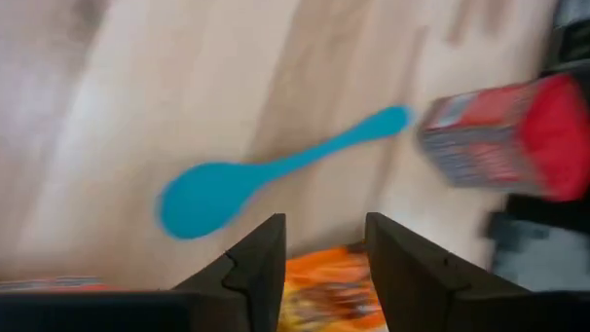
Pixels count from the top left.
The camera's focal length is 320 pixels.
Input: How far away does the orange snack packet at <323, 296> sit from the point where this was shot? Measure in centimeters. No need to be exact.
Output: I'd say 20 cm.
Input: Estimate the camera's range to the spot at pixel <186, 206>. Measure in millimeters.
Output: 173 mm or so.
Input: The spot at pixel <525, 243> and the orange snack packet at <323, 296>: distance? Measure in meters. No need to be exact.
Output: Roughly 0.22 m in a straight line.
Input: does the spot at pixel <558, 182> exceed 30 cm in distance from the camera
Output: No.
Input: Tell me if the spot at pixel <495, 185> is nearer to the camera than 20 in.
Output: Yes.
